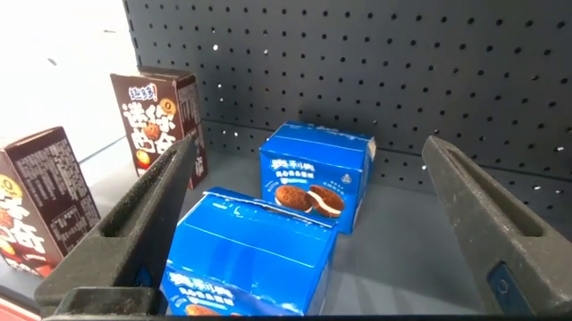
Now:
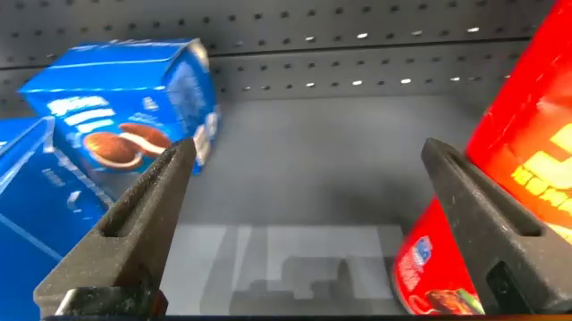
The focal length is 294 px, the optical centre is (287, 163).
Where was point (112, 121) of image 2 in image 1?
[306, 181]
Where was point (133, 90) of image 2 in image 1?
[340, 167]
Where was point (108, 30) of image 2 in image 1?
[300, 114]
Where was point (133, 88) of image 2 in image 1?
[340, 166]
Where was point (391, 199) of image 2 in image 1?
hidden
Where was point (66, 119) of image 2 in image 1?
[276, 172]
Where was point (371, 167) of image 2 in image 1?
hidden
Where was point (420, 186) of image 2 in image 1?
hidden
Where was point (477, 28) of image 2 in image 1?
out of view
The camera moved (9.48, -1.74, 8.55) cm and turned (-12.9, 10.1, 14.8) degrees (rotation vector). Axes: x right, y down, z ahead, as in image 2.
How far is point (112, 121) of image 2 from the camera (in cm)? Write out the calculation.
Same point in image 1: (306, 181)
Lens distortion: small
Corrected for the turn = (306, 181) rotated by (12.9, -10.1, -14.8) degrees = (250, 116)
Disparity in x = 250 - 112 = 138 px
Pixels from centre = 250 - 287 = -37 px
Depth = (focal length * move right - pixels from centre * move ahead) / disparity = (294 * 9.48 - (-37) * 8.55) / 138 = (2787.12 - (-316.35)) / 138 = 3103.47 / 138 = 22.5 cm
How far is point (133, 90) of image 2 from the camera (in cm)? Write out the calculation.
Same point in image 1: (340, 167)
Lens distortion: small
Corrected for the turn = (340, 167) rotated by (12.9, -10.1, -14.8) degrees = (279, 94)
Disparity in x = 279 - 133 = 146 px
Pixels from centre = 279 - 287 = -8 px
Depth = (focal length * move right - pixels from centre * move ahead) / disparity = (294 * 9.48 - (-8) * 8.55) / 146 = (2787.12 - (-68.4)) / 146 = 2855.52 / 146 = 19.6 cm
